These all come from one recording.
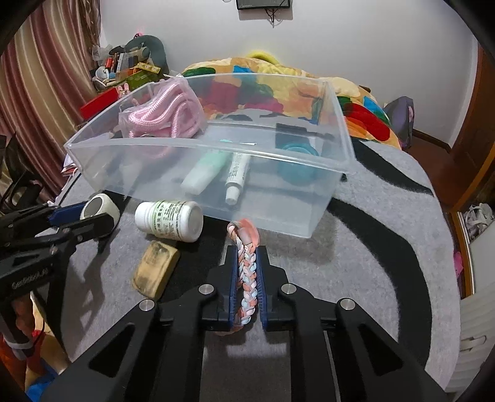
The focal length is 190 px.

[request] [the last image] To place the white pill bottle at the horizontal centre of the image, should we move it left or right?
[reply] right
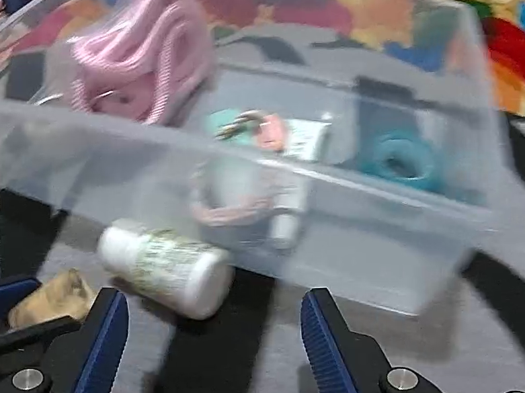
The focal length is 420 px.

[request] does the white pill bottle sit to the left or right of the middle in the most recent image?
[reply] left
